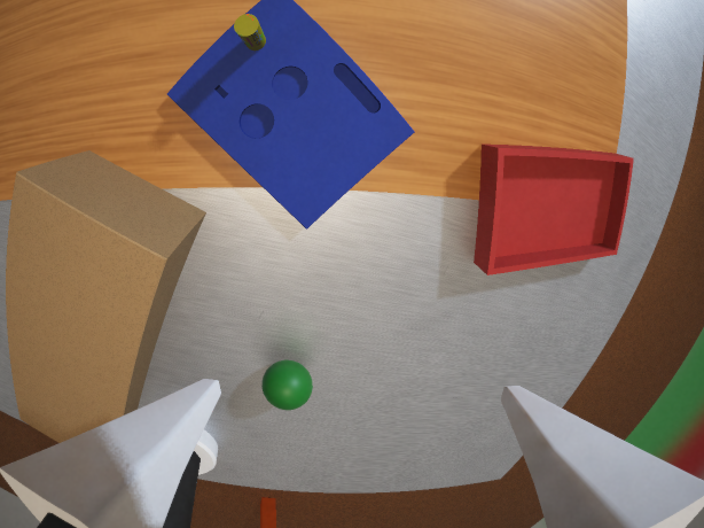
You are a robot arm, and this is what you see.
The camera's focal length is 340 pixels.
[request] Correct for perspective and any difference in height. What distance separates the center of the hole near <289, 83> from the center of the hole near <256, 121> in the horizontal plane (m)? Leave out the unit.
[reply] 0.031
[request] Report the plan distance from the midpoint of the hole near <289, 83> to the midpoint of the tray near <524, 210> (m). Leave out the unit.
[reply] 0.234
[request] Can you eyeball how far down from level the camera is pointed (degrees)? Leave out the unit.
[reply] 64
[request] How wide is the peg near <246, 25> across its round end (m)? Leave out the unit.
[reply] 0.013
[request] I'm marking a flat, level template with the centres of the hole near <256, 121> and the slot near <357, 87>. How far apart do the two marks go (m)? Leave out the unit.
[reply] 0.066
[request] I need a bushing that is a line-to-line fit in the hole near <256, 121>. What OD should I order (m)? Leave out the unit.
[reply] 0.022
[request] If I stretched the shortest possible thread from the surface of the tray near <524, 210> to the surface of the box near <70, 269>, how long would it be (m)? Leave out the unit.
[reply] 0.200
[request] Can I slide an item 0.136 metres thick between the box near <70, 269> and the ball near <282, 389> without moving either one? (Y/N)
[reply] N.
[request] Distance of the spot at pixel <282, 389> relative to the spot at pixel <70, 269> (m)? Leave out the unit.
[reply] 0.173
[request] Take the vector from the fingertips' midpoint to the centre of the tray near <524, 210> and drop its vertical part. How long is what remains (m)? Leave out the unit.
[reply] 0.202
